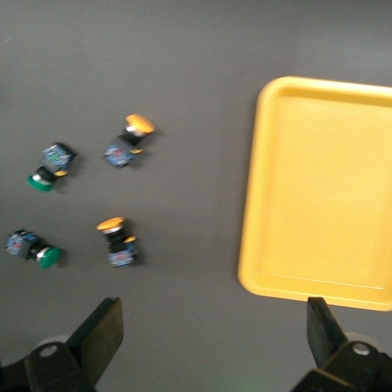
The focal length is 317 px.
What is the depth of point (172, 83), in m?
0.479
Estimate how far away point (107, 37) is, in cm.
47.4
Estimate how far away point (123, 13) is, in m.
0.464
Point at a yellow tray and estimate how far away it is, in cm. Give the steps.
Position in the image: (346, 191)
Edge pixels: (334, 304), (359, 84)
Apparent size = sqrt((359 - 334)^2 + (304 - 84)^2) = 221 px
True size ≈ 33.4 cm
Distance = focal length * true size / apparent size = 317 * 33.4 / 221 = 47.9 cm
